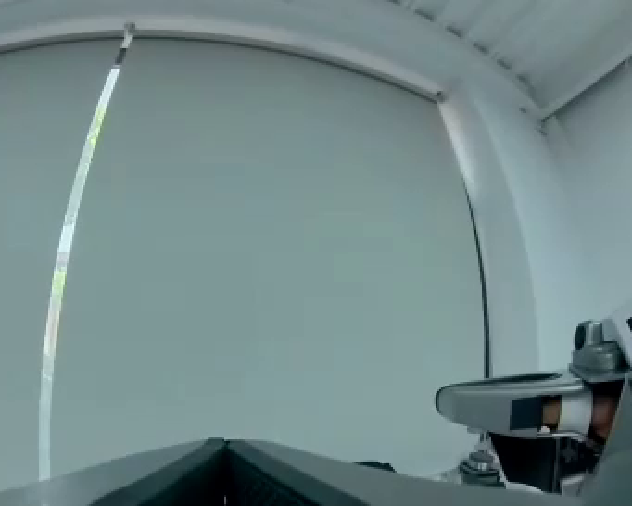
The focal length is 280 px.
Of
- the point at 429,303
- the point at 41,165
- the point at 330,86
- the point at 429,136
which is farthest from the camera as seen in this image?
the point at 429,136

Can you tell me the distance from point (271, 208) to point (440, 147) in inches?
43.31

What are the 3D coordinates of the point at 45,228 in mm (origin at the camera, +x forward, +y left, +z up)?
(616, 821, 120)

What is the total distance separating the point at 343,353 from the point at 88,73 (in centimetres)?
153.5

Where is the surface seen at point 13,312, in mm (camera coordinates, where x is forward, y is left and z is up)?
(491, 864, -139)

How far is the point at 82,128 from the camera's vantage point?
781 millimetres

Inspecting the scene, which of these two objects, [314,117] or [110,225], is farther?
[314,117]

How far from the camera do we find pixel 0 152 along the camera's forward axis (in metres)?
0.611

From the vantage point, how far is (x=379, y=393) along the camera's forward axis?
930mm

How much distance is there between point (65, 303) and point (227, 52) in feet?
4.282

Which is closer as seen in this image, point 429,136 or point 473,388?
point 473,388

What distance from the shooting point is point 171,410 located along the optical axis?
0.618 meters

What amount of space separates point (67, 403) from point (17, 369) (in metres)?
0.194

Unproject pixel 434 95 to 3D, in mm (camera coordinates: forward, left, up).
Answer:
(1706, -757, 953)

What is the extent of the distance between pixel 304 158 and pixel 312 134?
5.67 inches

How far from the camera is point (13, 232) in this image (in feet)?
1.842

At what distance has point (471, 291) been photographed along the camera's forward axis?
1.303 metres

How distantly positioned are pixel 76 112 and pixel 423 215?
4.880ft

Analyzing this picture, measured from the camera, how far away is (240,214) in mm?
914

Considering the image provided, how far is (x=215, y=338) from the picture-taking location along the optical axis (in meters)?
0.745

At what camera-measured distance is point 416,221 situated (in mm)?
1262

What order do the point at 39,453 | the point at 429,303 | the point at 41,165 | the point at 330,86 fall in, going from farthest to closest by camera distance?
the point at 330,86
the point at 429,303
the point at 41,165
the point at 39,453

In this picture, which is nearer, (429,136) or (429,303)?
(429,303)
